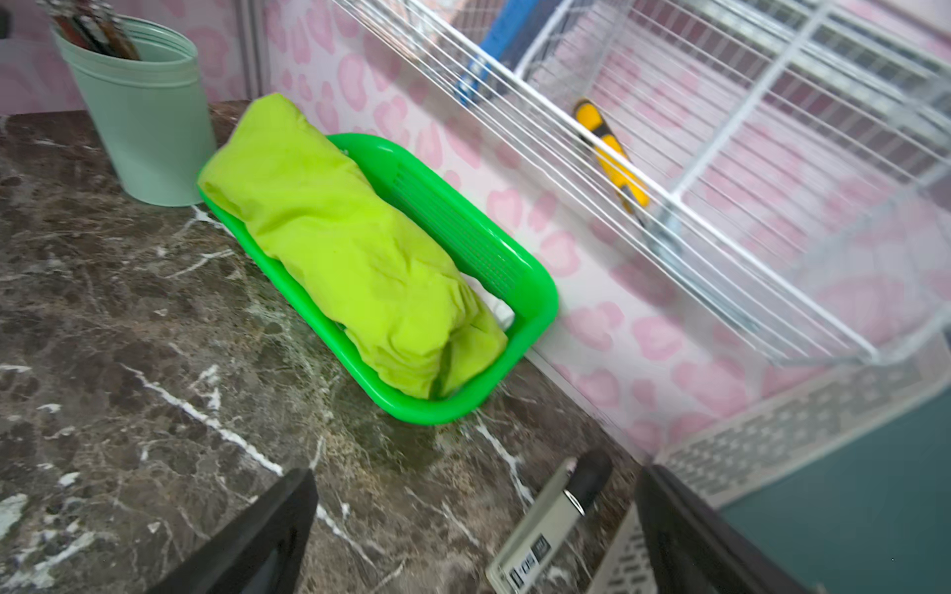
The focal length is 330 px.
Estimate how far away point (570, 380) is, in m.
0.485
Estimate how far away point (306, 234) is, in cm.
28.2
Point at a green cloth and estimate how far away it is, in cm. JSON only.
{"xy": [381, 279], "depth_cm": 26.6}
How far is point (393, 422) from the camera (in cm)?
34.9
